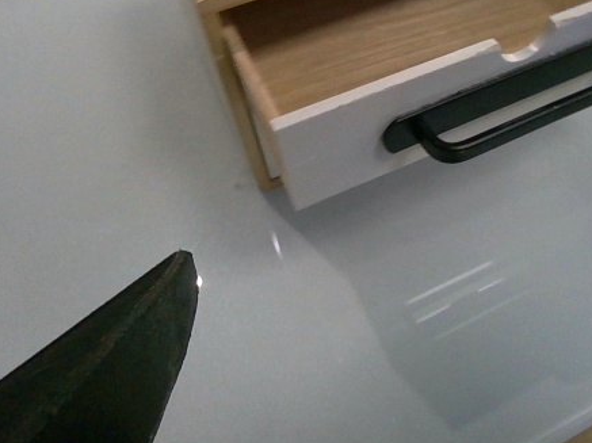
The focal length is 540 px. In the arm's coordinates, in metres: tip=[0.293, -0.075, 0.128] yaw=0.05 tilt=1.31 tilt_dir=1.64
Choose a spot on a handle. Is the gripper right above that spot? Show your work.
Handle: at (421, 126)
Where the gripper would land: below the image
Gap right in the image ≈ 0.022 m
Gap up in the image ≈ 0.180 m
Image right, in the arm's axes = (cos(yaw), sin(yaw)) = (cos(0.05), sin(0.05)) = (0.999, 0.050)
Image up, in the arm's axes = (-sin(yaw), cos(yaw)) = (-0.050, 0.999)
Move = gap right × image right + gap up × image up = 0.022 × (0.999, 0.050) + 0.180 × (-0.050, 0.999) = (0.013, 0.181) m
Target = tip + move = (0.293, -0.075) + (0.013, 0.181) = (0.306, 0.106) m
Length of the move = √(0.013² + 0.181²) = 0.181 m
Lined up (within 0.02 m)? 0.181 ≥ 0.02, so no
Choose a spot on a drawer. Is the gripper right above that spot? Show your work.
Drawer: at (355, 49)
Where the gripper would land: below the image
Gap right in the image ≈ -0.019 m
Gap up in the image ≈ 0.286 m
Image right, in the arm's axes = (cos(yaw), sin(yaw)) = (cos(0.05), sin(0.05)) = (0.999, 0.050)
Image up, in the arm's axes = (-sin(yaw), cos(yaw)) = (-0.050, 0.999)
Move = gap right × image right + gap up × image up = -0.019 × (0.999, 0.050) + 0.286 × (-0.050, 0.999) = (-0.033, 0.285) m
Target = tip + move = (0.293, -0.075) + (-0.033, 0.285) = (0.260, 0.210) m
Length of the move = √((-0.033)² + 0.285²) = 0.287 m
Lined up (within 0.02 m)? 0.287 ≥ 0.02, so no
